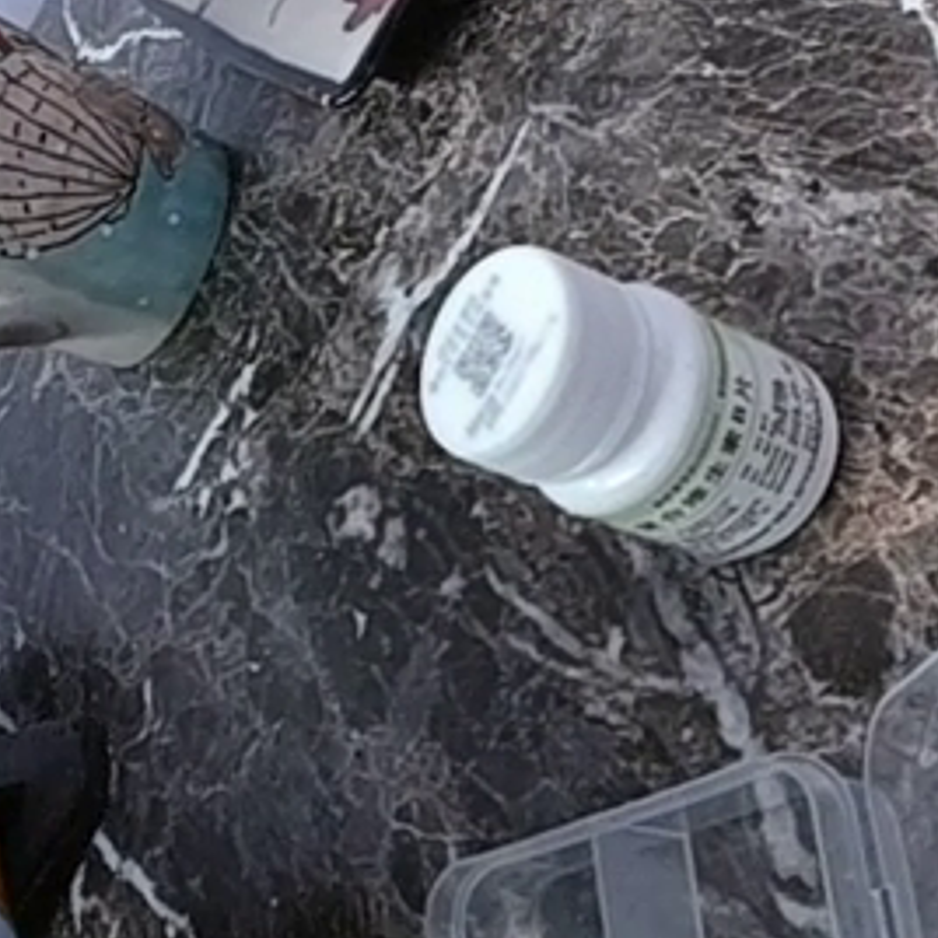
Does the small white-capped bottle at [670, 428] come in narrower than 10 mm? Answer: no
hey, quick one: which side does the small white-capped bottle need to scoot toward to be centred horizontally in the picture? Answer: left
